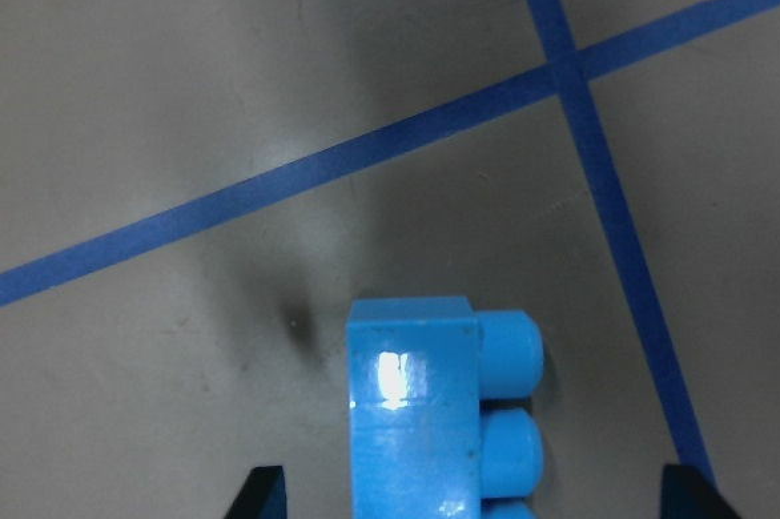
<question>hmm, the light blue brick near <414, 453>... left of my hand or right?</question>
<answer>My answer: left.</answer>
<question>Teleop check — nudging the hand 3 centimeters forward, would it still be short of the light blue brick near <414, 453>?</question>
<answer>no</answer>
